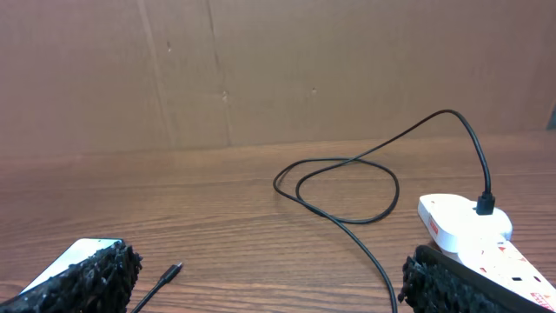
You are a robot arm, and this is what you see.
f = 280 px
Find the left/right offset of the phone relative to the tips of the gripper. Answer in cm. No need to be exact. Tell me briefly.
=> Estimate: 25 centimeters to the left.
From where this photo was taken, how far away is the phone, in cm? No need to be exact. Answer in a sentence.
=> Its depth is about 36 centimeters.
